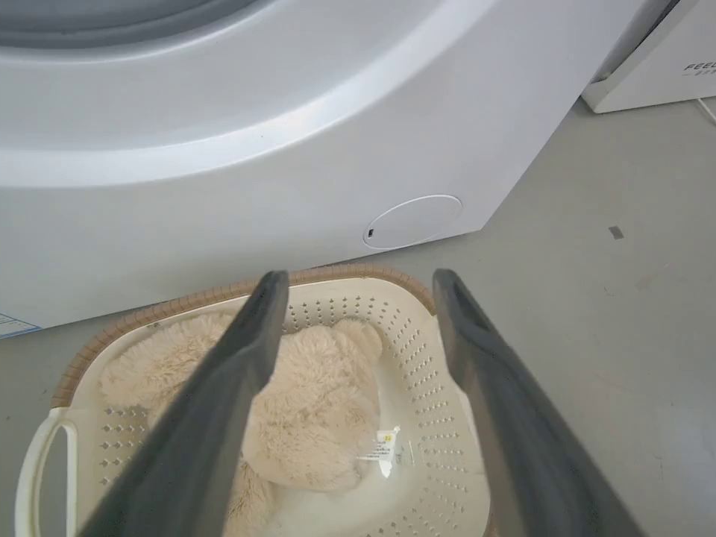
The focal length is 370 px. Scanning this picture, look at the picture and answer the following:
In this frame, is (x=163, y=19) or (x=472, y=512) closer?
(x=163, y=19)

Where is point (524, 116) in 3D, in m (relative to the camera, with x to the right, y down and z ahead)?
(0.134, -0.122, 0.286)

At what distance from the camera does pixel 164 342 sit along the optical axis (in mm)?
283

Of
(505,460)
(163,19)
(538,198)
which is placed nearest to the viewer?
(505,460)

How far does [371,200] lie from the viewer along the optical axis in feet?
1.114

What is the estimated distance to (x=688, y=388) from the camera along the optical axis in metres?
0.436

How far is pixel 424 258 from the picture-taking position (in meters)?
0.491

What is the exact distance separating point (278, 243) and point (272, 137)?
138 mm

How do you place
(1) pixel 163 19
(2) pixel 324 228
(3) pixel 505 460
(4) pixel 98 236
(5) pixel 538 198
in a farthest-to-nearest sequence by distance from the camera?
1. (5) pixel 538 198
2. (2) pixel 324 228
3. (4) pixel 98 236
4. (1) pixel 163 19
5. (3) pixel 505 460

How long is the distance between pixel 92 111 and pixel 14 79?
0.037m

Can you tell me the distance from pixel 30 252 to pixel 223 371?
300 mm

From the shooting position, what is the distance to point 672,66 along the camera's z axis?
527 mm

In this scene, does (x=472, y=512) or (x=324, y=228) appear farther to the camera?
(x=324, y=228)

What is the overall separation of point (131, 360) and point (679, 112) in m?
0.930

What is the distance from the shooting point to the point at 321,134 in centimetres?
24.7

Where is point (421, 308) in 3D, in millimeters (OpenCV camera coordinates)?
(54, 34, 313)

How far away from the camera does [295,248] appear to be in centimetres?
38.6

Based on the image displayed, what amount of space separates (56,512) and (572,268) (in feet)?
2.174

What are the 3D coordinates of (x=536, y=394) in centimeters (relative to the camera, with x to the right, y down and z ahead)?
(3.3, 2.3, 6.6)

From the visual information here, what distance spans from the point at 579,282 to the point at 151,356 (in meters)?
0.508

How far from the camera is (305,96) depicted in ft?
0.777

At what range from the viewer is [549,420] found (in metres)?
0.060

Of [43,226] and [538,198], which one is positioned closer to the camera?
[43,226]
